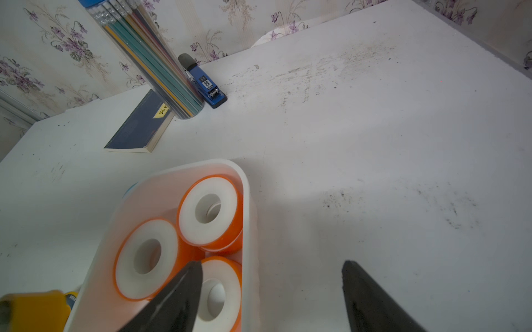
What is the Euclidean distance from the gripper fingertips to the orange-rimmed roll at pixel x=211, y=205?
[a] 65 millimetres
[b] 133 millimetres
[b]
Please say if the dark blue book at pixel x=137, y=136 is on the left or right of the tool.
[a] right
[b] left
[b]
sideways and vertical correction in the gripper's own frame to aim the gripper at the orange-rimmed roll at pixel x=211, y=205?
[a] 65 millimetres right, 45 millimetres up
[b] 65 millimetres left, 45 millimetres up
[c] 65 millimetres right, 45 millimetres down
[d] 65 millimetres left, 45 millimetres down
[d]
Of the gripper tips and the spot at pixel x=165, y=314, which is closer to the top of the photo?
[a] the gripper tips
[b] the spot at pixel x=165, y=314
[a]
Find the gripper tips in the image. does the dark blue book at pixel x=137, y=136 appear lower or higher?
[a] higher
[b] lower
[a]
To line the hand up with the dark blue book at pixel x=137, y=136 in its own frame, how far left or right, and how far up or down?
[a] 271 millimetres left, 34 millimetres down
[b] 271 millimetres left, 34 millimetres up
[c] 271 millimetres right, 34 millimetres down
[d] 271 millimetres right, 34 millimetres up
[a]
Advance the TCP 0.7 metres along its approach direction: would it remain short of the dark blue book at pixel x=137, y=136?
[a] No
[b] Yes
[a]
